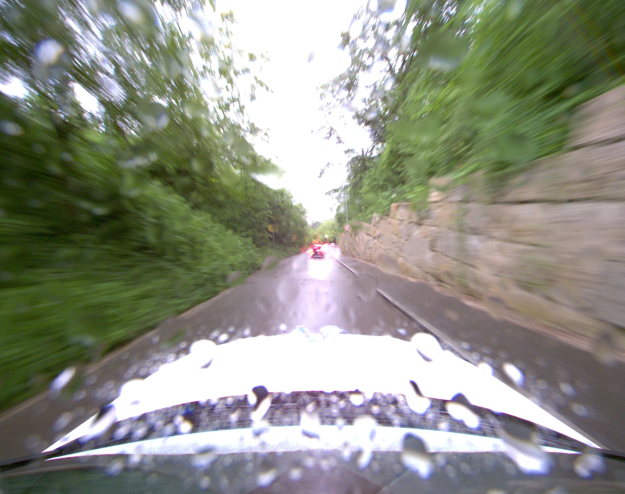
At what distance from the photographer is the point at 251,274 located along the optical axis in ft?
39.7

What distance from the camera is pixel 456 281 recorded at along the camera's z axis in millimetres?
6129

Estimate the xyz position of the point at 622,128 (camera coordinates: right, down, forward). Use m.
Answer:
(3.69, -1.39, 2.90)

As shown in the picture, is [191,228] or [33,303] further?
[191,228]

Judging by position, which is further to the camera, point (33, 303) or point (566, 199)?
point (566, 199)

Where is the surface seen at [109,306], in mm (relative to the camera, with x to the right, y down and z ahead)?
(-3179, 915, 3895)

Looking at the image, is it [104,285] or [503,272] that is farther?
[503,272]

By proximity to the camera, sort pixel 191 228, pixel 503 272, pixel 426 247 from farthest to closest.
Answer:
pixel 191 228 → pixel 426 247 → pixel 503 272

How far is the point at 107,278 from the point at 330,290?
17.8ft

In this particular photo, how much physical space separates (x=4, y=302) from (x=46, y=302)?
348 mm

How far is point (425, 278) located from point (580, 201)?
485 centimetres

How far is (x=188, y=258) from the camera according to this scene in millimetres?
7683

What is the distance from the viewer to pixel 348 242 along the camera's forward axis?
89.4 ft

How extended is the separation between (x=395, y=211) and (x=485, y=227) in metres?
6.17

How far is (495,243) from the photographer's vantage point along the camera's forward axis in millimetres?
4905

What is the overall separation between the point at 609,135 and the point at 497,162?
1.73 metres

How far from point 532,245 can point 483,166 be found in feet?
5.97

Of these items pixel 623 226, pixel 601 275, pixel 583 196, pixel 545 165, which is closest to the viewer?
pixel 623 226

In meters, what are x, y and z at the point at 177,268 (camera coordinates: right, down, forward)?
(-3.70, 0.57, 6.80)

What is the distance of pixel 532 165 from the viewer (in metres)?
4.16

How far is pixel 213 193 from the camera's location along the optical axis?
63.0ft

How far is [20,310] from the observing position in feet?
8.85

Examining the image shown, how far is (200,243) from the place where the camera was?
31.8 ft
